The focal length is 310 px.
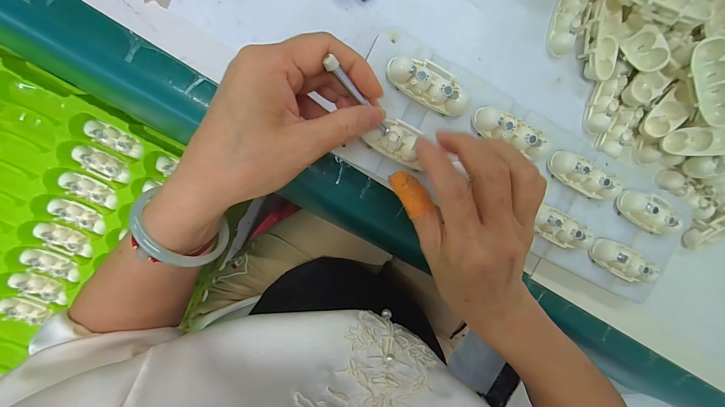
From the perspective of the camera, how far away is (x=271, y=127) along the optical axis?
0.515ft

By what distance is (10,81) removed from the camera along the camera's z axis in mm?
309

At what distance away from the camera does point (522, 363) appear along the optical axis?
24.4cm

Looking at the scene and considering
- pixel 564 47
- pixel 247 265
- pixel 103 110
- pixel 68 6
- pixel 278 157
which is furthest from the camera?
pixel 247 265

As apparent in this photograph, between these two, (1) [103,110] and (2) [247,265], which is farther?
(2) [247,265]

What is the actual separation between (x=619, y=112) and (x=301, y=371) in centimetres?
33.5

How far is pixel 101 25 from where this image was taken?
207 millimetres

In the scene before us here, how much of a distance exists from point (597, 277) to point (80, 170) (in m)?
0.517

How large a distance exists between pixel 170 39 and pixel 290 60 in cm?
12.2

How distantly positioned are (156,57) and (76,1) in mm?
56

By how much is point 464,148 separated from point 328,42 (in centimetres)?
9.6

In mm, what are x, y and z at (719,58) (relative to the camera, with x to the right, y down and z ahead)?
(256, -104, 222)

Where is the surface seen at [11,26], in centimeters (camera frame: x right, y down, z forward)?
(-23.6, -11.9, 20.9)

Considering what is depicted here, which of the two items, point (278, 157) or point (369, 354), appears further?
point (369, 354)

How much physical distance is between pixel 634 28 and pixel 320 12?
0.818 ft

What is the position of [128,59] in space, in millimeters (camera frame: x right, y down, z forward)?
(-161, -99, 213)

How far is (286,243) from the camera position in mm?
404

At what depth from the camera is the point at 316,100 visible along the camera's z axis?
210mm

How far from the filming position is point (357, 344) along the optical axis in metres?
0.259

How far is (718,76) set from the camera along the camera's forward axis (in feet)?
0.744

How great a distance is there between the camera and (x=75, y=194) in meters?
0.329

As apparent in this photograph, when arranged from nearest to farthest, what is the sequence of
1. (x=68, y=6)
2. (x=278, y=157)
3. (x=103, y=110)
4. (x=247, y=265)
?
1. (x=278, y=157)
2. (x=68, y=6)
3. (x=103, y=110)
4. (x=247, y=265)

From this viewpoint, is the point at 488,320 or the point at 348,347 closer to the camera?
the point at 488,320
